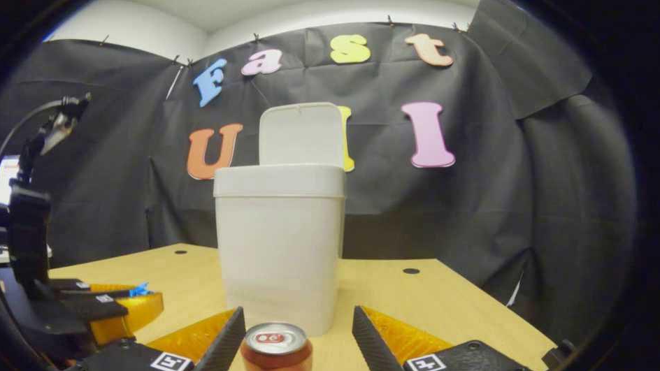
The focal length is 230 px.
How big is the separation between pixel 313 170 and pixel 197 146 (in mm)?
956

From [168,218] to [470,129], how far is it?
1467 mm

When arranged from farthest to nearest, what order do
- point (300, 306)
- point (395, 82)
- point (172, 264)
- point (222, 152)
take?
1. point (222, 152)
2. point (395, 82)
3. point (172, 264)
4. point (300, 306)

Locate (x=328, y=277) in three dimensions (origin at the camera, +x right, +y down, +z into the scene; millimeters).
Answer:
(1, 150, 296)

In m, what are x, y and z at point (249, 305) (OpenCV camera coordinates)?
(-0.121, 0.208, 0.279)

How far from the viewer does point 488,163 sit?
0.690 m

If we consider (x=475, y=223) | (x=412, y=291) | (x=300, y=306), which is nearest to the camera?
(x=300, y=306)

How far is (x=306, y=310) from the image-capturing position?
28.2 centimetres

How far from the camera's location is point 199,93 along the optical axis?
1.040 m

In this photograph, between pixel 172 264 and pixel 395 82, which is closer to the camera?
pixel 172 264

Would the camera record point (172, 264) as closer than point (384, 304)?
No

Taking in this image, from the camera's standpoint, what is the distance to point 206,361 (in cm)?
5.5

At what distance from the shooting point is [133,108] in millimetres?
837

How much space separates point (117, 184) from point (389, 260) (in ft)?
4.428

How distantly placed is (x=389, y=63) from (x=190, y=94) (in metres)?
1.115

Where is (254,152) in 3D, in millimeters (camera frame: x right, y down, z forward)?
(-317, -166, 903)

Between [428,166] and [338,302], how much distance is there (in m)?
0.586

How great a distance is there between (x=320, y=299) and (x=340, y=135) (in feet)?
1.187

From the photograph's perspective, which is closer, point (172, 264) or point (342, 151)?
point (342, 151)

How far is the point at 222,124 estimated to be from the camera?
0.965 meters

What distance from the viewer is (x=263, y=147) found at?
1.611 feet

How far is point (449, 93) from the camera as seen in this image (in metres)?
0.744

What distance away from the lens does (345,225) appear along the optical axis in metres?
0.783
